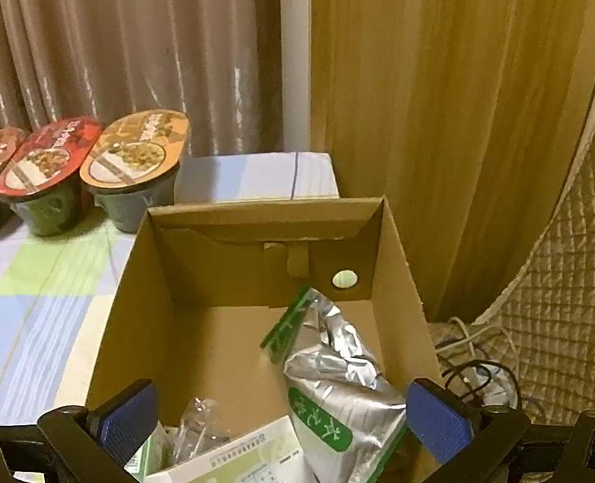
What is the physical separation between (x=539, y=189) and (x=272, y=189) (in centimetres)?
51.9

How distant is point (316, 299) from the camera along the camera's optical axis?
38.9 centimetres

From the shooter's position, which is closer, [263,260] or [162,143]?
[263,260]

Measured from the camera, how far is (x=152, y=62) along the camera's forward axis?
1.40 meters

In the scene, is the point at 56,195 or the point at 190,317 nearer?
the point at 190,317

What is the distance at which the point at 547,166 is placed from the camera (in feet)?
2.46

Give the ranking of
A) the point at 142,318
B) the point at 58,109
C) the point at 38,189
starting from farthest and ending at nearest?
the point at 58,109 → the point at 38,189 → the point at 142,318

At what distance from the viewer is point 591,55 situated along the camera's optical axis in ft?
1.98

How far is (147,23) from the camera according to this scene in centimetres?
130.5

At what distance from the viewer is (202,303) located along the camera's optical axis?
17.95 inches

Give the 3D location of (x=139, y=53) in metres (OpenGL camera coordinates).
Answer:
(-0.518, 0.640, -1.378)

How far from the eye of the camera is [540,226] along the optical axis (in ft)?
2.77

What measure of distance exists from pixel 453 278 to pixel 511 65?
46.3cm

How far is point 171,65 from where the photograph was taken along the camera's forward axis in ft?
4.60

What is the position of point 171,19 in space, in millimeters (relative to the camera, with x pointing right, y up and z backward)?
(-388, 713, -1291)

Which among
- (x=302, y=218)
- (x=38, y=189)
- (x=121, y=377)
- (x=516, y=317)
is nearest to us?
(x=121, y=377)

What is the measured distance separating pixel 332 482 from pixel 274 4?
4.492ft

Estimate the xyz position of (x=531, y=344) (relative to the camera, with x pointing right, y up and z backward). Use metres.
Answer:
(0.429, -0.180, -0.741)

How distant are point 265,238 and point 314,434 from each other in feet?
0.59

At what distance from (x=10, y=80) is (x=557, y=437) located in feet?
5.55

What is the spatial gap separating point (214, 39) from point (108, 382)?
1323mm

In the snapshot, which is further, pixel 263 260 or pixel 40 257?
pixel 40 257

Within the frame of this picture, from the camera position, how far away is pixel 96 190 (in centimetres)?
49.3
